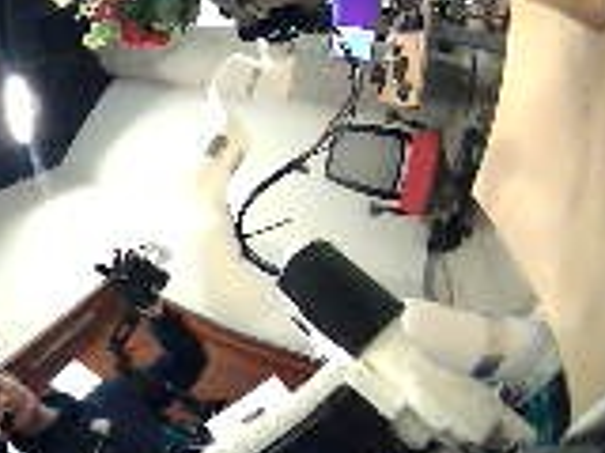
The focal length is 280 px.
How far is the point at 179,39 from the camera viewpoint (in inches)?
78.52

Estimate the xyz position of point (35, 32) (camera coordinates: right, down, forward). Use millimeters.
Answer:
(-2261, -1623, 1339)

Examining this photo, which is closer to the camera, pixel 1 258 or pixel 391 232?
pixel 1 258

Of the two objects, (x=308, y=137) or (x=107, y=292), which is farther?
(x=308, y=137)

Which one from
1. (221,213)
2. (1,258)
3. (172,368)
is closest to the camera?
(221,213)

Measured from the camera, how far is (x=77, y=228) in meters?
1.75

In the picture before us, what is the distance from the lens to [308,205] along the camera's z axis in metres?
2.24

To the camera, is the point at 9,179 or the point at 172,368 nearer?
the point at 172,368

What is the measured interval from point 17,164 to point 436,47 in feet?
12.41

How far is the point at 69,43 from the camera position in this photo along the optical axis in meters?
1.77

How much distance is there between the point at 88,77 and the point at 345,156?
2.81 meters

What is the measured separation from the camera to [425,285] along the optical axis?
2142mm

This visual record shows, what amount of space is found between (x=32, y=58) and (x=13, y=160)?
3.366 feet

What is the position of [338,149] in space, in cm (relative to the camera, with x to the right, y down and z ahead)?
(25.1, -49.1, 191.4)

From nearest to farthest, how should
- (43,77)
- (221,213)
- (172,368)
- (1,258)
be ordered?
(221,213)
(172,368)
(1,258)
(43,77)

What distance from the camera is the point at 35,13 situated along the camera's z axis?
123.9 centimetres

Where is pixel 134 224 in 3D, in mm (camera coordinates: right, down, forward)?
(-1265, 47, 1991)

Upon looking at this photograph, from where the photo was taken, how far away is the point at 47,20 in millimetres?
1394

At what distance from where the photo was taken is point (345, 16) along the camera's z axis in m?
1.60

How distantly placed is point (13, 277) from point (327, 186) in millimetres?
2290

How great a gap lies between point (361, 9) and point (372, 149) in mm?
898

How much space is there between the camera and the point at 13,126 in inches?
54.89

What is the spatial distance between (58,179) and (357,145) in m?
2.69
